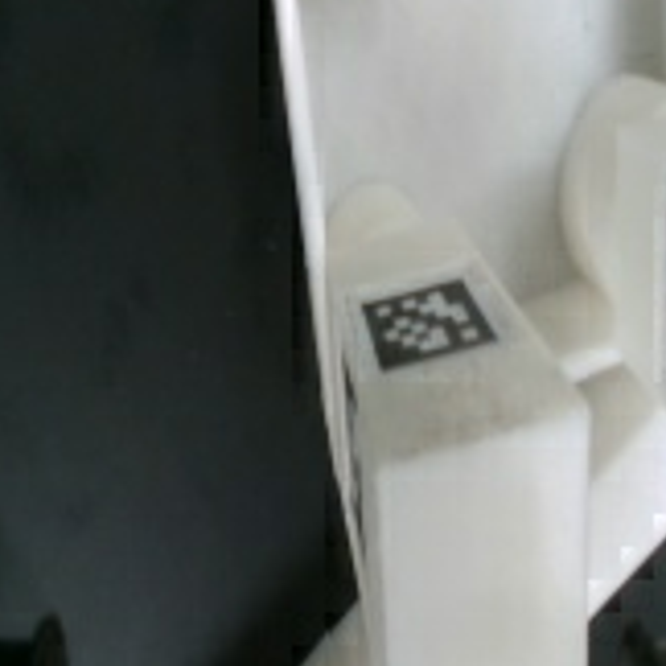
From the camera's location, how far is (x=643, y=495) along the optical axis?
16.9 cm

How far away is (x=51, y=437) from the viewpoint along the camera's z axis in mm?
176

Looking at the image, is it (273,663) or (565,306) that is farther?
(273,663)

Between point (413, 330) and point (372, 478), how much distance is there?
0.026 metres

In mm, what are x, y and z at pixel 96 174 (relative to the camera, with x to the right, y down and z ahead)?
(-61, -23, 165)

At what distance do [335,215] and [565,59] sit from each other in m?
0.065

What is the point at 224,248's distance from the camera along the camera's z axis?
0.567 ft

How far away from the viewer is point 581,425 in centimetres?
9.2

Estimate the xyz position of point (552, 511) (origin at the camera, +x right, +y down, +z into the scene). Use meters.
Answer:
(0.031, 0.014, 0.093)

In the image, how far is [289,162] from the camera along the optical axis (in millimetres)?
171

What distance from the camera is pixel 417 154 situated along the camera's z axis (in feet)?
0.572

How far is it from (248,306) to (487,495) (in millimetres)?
98

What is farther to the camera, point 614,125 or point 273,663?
point 273,663

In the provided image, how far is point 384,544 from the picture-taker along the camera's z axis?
0.297 ft

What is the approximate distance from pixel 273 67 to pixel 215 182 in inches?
0.89

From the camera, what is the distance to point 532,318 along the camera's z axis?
179mm

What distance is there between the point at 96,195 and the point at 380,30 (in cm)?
7.7

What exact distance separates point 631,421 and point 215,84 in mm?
116

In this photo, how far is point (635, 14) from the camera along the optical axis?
175 millimetres

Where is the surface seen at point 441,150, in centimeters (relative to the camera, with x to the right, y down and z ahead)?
(2.9, -2.7, 17.5)
